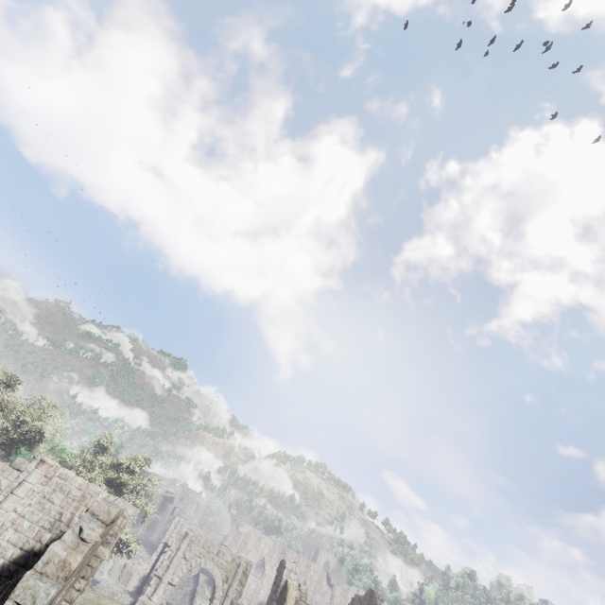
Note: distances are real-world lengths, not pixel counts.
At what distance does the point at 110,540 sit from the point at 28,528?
666 centimetres

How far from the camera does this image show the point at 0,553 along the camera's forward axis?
1406 centimetres

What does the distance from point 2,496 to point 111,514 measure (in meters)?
11.3

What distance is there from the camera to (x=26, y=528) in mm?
14773

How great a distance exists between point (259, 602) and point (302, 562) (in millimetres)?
8790

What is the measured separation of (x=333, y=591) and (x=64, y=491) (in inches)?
2292

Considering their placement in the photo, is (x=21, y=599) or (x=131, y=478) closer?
(x=21, y=599)

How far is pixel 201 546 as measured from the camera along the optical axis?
27.9m

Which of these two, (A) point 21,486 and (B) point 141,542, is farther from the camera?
(B) point 141,542

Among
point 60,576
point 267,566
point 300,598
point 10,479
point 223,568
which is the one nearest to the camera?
point 60,576

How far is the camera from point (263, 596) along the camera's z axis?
1994 inches

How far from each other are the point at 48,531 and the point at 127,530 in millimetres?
7254

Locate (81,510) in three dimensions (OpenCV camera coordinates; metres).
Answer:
(-11.56, 10.91, 15.84)

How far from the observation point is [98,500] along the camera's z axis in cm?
897

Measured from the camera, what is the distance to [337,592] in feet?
175

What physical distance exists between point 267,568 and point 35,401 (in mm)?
50703

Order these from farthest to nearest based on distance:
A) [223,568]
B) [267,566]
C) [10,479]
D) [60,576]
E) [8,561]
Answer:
[267,566], [223,568], [10,479], [8,561], [60,576]

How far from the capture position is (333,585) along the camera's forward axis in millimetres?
53938

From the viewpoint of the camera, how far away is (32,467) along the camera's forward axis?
15781 millimetres

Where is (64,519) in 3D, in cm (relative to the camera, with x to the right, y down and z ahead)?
(-1213, 1107, 1544)

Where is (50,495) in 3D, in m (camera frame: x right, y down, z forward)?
(-13.05, 10.02, 15.67)

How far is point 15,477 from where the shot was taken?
15.5 meters

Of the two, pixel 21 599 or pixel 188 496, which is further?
pixel 188 496
